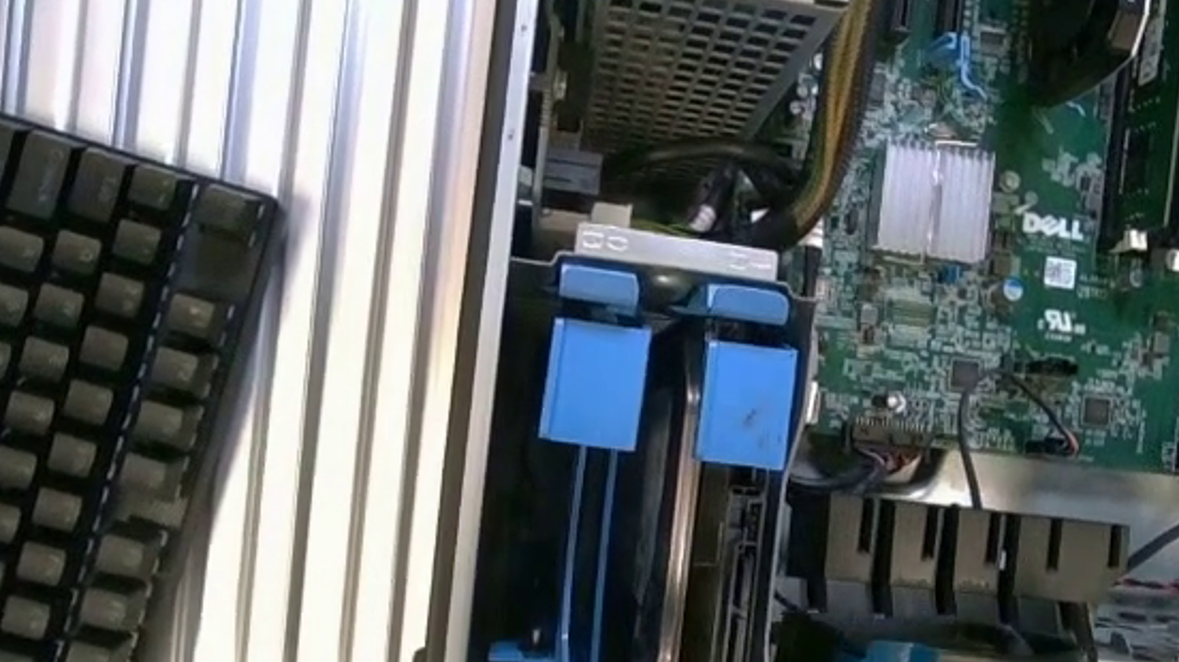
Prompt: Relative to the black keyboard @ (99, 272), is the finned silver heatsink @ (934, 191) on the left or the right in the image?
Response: right

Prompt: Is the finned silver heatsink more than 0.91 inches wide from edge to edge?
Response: Yes

